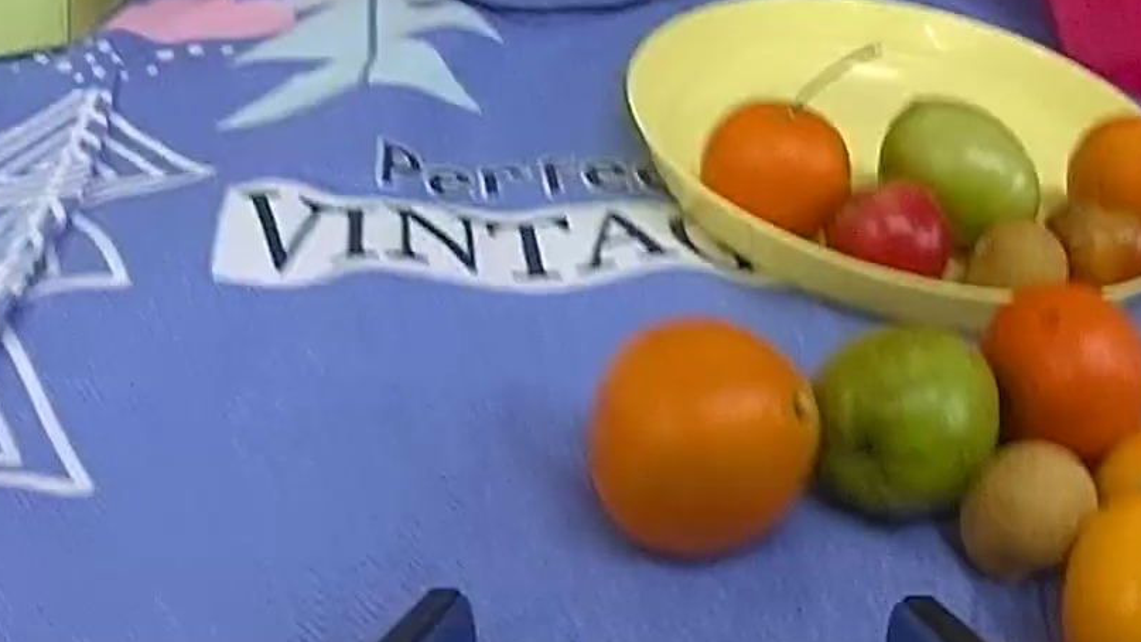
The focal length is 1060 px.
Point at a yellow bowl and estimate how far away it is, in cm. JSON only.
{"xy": [727, 54], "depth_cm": 35.6}
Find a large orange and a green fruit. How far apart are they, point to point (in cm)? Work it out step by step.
Large orange: at (704, 424), depth ≈ 17.7 cm
Green fruit: at (908, 399), depth ≈ 19.0 cm
Gap across the image ≈ 3.8 cm
Depth gap = 19.0 − 17.7 = 1.3 cm
Total distance = √(gap across the image² + depth gap²) = √(3.8² + 1.3²) = 4.0 cm
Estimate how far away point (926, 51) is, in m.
0.380
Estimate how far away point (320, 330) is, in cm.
23.0
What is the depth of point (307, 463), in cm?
19.7
